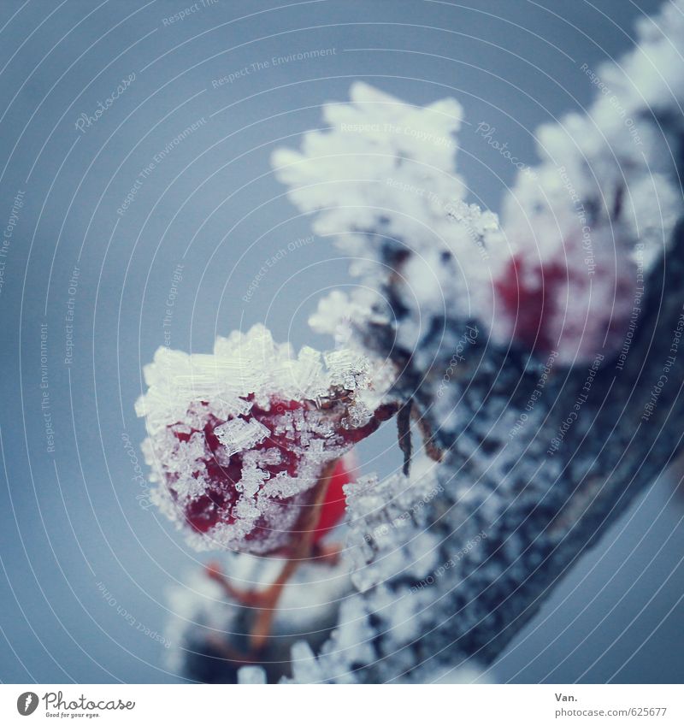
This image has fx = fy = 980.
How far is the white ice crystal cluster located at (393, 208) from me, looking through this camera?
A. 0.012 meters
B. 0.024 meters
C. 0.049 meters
C
